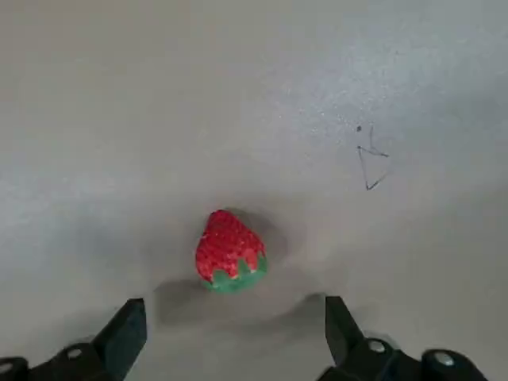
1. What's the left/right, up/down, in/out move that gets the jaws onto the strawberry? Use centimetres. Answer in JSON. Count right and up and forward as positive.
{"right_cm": -0.2, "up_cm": 3.1, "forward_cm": -1.9}
